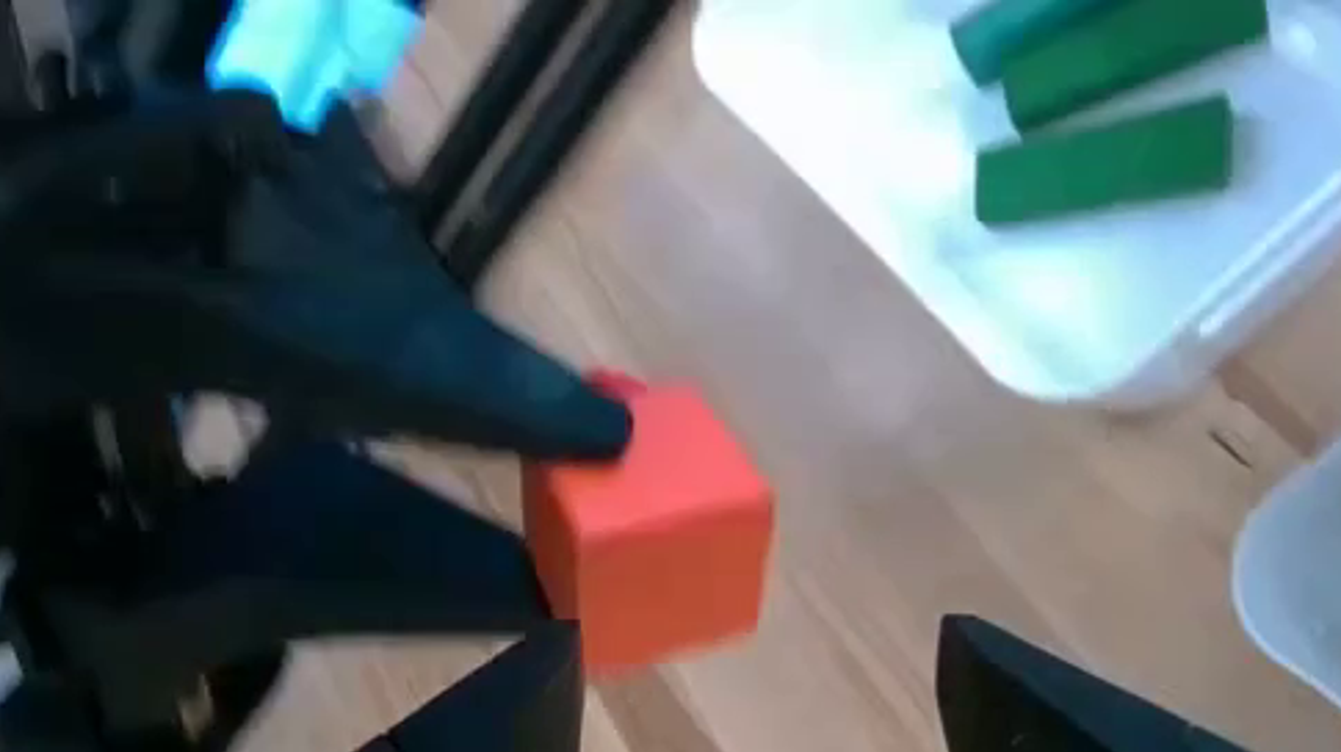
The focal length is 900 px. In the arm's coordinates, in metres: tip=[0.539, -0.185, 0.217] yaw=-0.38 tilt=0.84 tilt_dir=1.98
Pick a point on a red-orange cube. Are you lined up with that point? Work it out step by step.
Red-orange cube: at (648, 523)
Spot straight below the gripper: (1155, 666)
Offset right in the picture ≈ -0.025 m
Offset up in the picture ≈ 0.019 m
Picture right, in the arm's axes = (cos(yaw), sin(yaw)) = (cos(-0.38), sin(-0.38)) = (0.929, -0.371)
Picture up, in the arm's axes = (-sin(yaw), cos(yaw)) = (0.371, 0.929)
Move = offset right · picture right + offset up · picture up = -0.025 · (0.929, -0.371) + 0.019 · (0.371, 0.929) = (-0.016, 0.027) m
Target = tip + move = (0.539, -0.185) + (-0.016, 0.027) = (0.523, -0.158) m
Length of the move = √((-0.016)² + 0.027²) = 0.031 m
Lined up (within 0.02 m)? 0.031 ≥ 0.02, so no
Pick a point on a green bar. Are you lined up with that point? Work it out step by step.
Green bar: at (1157, 156)
Spot straight below the gripper: (1155, 666)
Offset right in the picture ≈ 0.020 m
Offset up in the picture ≈ 0.153 m
Picture right, in the arm's axes = (cos(yaw), sin(yaw)) = (cos(-0.38), sin(-0.38)) = (0.929, -0.371)
Picture up, in the arm's axes = (-sin(yaw), cos(yaw)) = (0.371, 0.929)
Move = offset right · picture right + offset up · picture up = 0.020 · (0.929, -0.371) + 0.153 · (0.371, 0.929) = (0.075, 0.135) m
Target = tip + move = (0.539, -0.185) + (0.075, 0.135) = (0.614, -0.050) m
Length of the move = √(0.075² + 0.135²) = 0.154 m
Lined up (within 0.02 m)? 0.154 ≥ 0.02, so no
